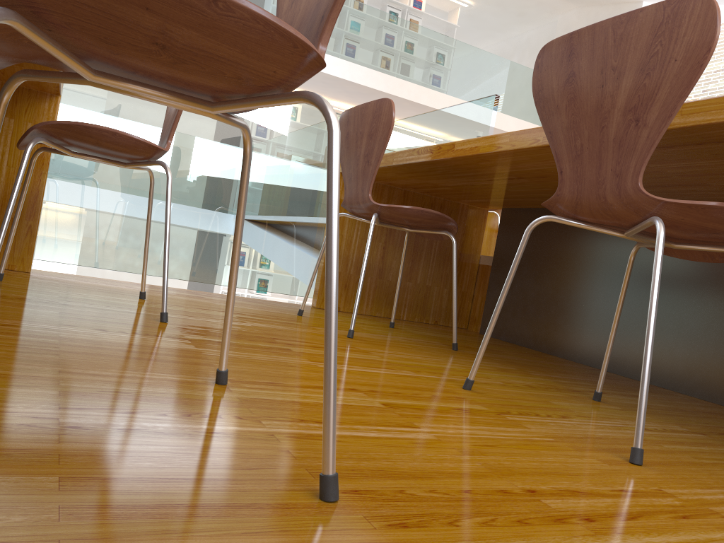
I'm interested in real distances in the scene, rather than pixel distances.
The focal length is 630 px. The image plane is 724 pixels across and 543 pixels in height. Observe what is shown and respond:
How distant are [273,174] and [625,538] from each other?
80.8 inches

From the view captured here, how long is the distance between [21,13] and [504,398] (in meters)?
1.02

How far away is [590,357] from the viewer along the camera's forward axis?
2.17 m

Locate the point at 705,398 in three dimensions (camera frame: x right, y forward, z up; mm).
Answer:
(975, 1781, -360)

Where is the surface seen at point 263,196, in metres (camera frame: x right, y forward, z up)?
(-0.38, 2.44, 0.29)

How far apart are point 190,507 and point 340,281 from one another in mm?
2092

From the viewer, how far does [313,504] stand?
539 mm

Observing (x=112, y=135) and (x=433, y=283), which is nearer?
(x=112, y=135)

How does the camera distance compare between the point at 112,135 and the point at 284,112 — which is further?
the point at 284,112

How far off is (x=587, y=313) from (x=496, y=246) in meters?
0.61

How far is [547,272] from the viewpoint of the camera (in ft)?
7.94

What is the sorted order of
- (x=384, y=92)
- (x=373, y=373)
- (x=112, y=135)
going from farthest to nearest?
(x=384, y=92) → (x=112, y=135) → (x=373, y=373)

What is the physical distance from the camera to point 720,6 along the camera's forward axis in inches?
287

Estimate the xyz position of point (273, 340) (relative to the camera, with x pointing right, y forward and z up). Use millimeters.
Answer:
(-204, 1451, -160)

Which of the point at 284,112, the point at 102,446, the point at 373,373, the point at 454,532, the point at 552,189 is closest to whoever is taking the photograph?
the point at 454,532

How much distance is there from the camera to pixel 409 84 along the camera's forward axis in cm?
784

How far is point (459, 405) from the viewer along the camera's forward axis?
108cm

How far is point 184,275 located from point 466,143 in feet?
3.82

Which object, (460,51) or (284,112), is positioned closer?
(284,112)

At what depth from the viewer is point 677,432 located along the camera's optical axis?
120 cm

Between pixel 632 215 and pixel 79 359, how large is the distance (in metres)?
0.90

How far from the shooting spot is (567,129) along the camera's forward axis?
1.14 meters

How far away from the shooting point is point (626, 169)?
1.02 m
